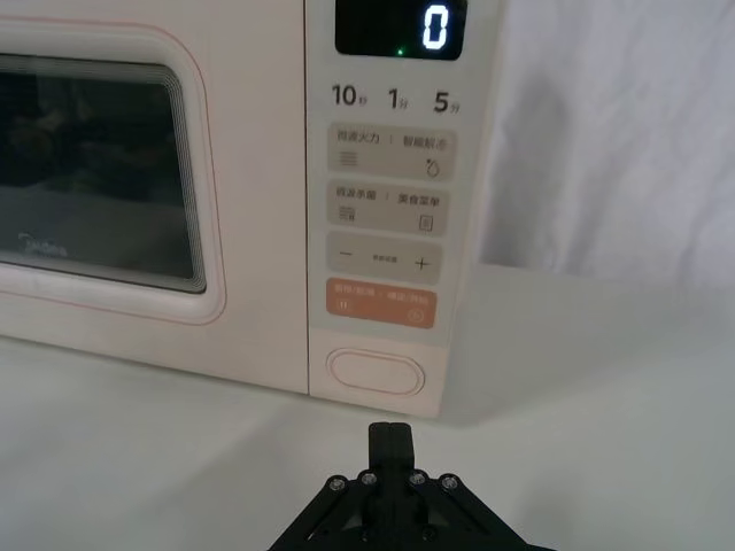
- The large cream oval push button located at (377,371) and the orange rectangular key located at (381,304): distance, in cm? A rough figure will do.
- 5 centimeters
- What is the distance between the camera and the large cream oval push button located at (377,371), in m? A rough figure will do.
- 0.26 meters
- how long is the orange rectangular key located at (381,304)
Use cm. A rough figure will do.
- 6 centimeters
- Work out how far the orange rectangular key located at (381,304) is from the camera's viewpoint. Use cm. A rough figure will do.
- 24 centimeters
